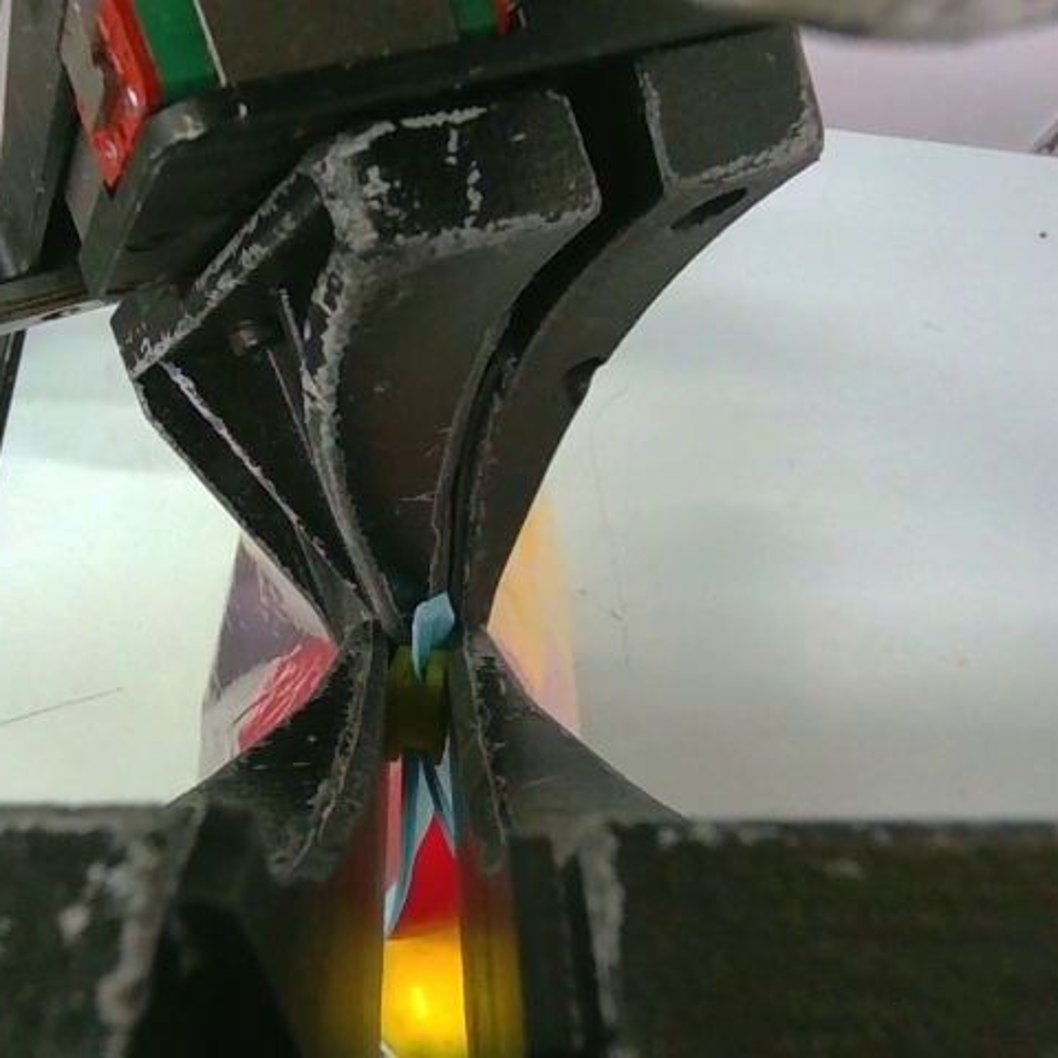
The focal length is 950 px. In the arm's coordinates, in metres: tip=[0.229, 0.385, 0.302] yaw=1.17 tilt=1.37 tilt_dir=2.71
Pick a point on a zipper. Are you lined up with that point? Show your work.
Zipper: at (433, 629)
Spot straight below the gripper: (421, 641)
Gap right in the picture ≈ -0.001 m
Gap up in the picture ≈ -0.005 m
Picture right, in the arm's axes = (cos(yaw), sin(yaw)) = (cos(1.17), sin(1.17)) = (0.390, 0.921)
Picture up, in the arm's axes = (-sin(yaw), cos(yaw)) = (-0.921, 0.390)
Move = gap right × picture right + gap up × picture up = -0.001 × (0.390, 0.921) + (-0.005) × (-0.921, 0.390) = (0.004, -0.003) m
New position = tip + move = (0.229, 0.385) + (0.004, -0.003) = (0.233, 0.382) m
Length of the move = √(0.004² + (-0.003)²) = 0.005 m
Lined up (within 0.02 m)? 0.005 < 0.02, so yes
